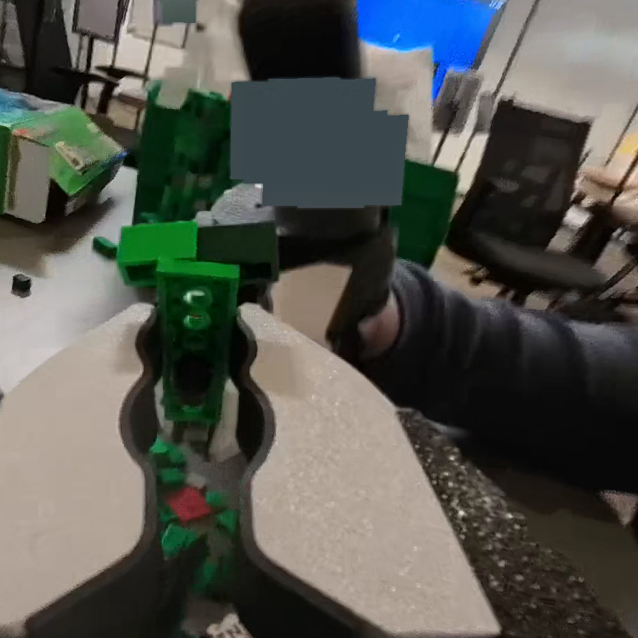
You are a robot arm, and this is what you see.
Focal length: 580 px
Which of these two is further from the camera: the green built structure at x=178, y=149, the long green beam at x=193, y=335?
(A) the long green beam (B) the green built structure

(B) the green built structure

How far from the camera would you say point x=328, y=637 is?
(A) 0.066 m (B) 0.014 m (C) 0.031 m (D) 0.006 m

(A) 0.066 m

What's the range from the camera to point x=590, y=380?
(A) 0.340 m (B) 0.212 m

(A) 0.340 m

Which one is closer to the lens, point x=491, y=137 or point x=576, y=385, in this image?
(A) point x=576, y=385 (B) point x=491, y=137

(A) point x=576, y=385

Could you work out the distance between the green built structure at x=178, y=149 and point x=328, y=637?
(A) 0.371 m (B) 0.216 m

(A) 0.371 m

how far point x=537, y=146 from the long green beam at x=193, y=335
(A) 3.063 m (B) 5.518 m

(A) 3.063 m

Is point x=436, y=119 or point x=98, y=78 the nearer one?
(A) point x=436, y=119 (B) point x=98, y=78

(B) point x=98, y=78

